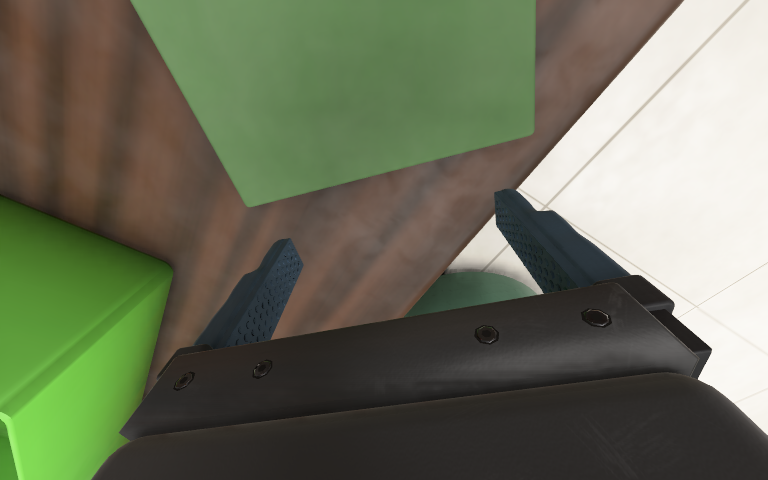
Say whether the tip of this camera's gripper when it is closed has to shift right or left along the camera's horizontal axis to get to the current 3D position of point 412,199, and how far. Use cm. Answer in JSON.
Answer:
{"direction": "right", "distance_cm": 2.0}

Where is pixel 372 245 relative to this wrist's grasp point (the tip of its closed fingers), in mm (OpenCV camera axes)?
(-14, 10, 103)

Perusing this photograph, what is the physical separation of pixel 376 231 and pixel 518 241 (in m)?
0.14

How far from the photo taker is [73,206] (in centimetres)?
24.0

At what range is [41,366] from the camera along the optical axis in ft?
0.56

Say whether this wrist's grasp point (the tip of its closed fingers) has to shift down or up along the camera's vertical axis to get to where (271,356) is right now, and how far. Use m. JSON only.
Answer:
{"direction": "down", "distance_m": 0.033}

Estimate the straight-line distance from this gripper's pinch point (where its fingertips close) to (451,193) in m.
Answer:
0.10

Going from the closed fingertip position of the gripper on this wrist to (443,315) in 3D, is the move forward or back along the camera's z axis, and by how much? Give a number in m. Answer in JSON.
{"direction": "back", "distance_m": 0.089}

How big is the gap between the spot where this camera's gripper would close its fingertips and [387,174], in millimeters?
83

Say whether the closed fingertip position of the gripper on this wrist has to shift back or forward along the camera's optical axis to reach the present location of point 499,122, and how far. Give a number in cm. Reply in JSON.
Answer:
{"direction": "forward", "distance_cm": 3.1}

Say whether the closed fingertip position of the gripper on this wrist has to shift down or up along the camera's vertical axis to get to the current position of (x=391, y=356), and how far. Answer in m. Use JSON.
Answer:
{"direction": "down", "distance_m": 0.029}

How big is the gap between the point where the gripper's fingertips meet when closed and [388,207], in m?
0.09

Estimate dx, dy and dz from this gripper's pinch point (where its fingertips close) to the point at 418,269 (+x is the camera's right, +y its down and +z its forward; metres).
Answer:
(0.030, 0.033, 0.116)

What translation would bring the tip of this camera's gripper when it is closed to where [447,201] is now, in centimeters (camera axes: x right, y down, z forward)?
(4.9, -2.7, 7.9)

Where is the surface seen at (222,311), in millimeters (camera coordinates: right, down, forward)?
(-64, 28, 109)

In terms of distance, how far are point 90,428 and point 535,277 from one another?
406 mm

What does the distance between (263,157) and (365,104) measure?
82mm

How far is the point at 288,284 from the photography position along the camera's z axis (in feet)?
0.47

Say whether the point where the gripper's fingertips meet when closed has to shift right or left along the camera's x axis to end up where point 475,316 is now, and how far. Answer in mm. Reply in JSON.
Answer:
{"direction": "right", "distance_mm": 16}

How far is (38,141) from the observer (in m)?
0.21
